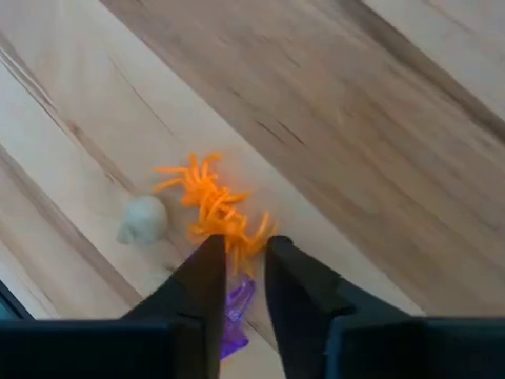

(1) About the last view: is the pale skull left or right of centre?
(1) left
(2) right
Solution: 1
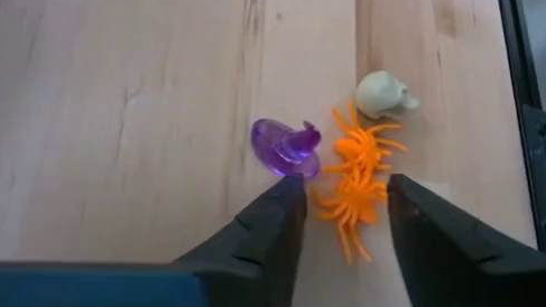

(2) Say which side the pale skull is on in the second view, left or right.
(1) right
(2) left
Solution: 1
